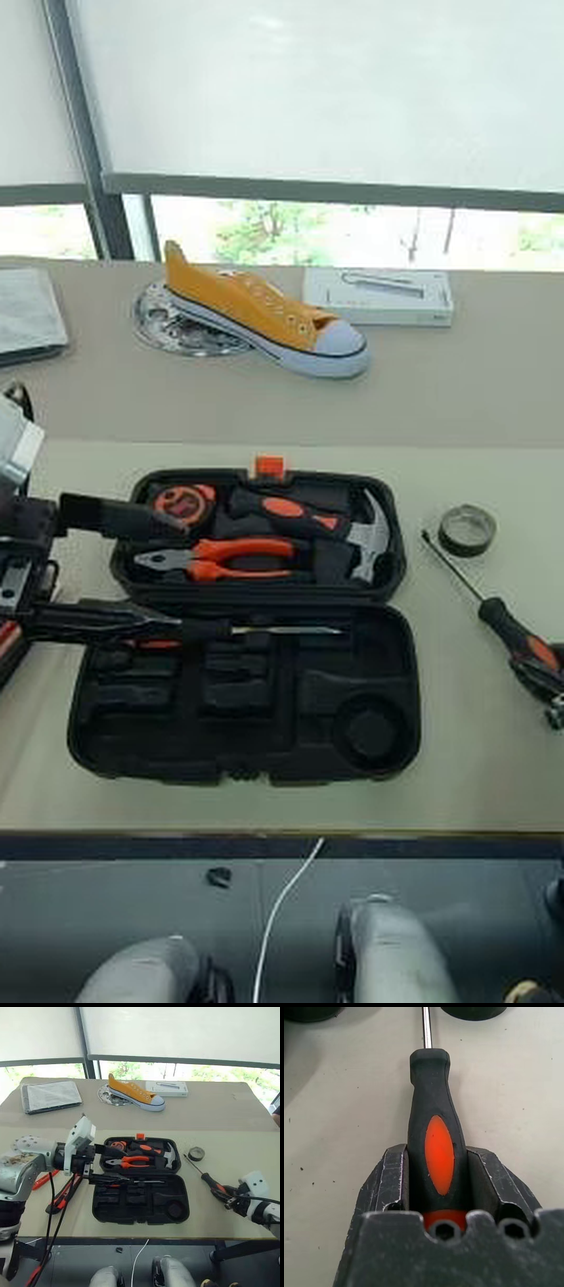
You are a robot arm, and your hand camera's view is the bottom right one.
What distance separates the black-and-orange screwdriver at pixel column 437, row 1123 from the point at column 329, row 1155? Use millimeters. Answer in JSON.

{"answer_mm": 52}

What distance is the point at column 329, row 1155 from the camera at? Use millimeters. Answer in JSON.

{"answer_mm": 106}

How much distance separates the camera from the point at column 467, row 1113? Use millimeters. Answer in JSON.

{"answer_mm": 114}

At what distance from the camera does the point at column 473, row 1129 appear? Use millimeters. Answer in JSON.

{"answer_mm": 110}

Compute the norm of the vector from the point at column 467, row 1113 to the point at column 473, row 1129. Use millimeters. Answer in JSON.

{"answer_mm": 10}

Which sits further from the lens, the point at column 335, row 1040 or the black-and-orange screwdriver at pixel column 437, row 1123? Answer in JSON.

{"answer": "point at column 335, row 1040"}

